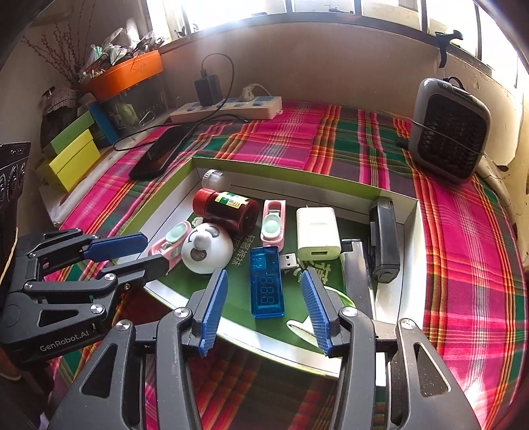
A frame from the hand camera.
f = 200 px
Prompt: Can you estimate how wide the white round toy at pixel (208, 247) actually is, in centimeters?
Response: Probably around 4.0 centimeters.

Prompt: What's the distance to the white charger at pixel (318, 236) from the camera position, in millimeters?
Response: Maybe 146 millimeters.

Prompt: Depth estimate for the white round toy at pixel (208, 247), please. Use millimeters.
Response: It's 154 millimeters away.

